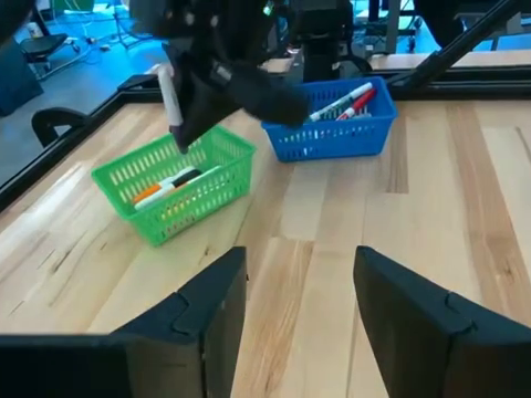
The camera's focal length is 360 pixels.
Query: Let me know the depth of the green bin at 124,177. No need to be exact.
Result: roughly 409 millimetres
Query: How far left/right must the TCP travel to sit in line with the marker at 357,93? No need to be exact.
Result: 101 millimetres to the right
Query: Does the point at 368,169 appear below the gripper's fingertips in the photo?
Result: no
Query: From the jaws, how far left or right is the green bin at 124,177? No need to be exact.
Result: 178 millimetres to the left
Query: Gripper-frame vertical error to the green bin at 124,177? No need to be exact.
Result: 57 millimetres down
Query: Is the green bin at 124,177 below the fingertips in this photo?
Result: no
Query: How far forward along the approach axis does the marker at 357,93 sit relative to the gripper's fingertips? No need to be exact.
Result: roughly 382 millimetres
